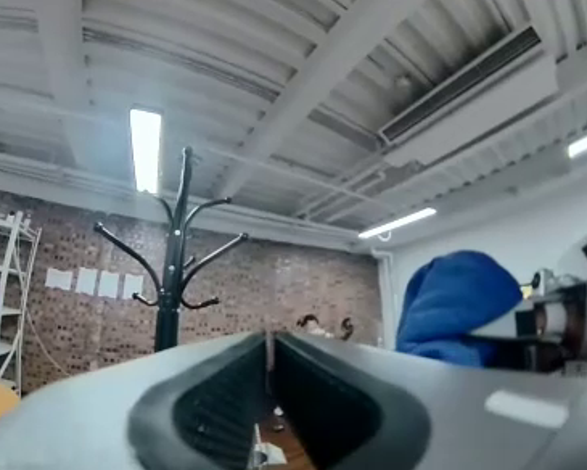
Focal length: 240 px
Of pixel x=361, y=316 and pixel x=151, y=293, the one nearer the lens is pixel x=151, y=293.
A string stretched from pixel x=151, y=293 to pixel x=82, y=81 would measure 2.15 m.
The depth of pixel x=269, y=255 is 3.35 m.
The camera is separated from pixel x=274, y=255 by 3.40 m.
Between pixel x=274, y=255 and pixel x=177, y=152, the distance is 1.88 m.
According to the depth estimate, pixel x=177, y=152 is 2.22 m from the camera.
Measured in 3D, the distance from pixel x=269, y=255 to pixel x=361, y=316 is 1.96 m.
